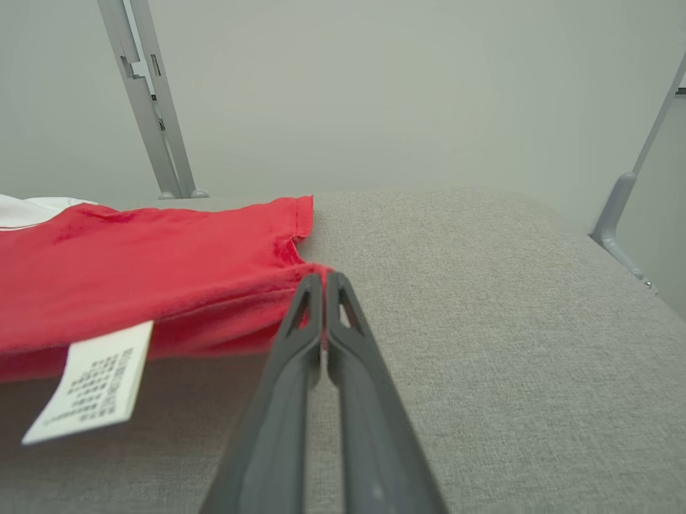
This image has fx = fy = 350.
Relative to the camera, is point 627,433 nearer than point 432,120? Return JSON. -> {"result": true}
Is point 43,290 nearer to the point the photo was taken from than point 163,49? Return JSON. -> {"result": true}
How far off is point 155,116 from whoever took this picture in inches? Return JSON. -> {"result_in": 25.5}
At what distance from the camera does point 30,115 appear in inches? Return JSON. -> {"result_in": 24.3}
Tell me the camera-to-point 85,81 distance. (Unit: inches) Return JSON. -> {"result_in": 23.6}
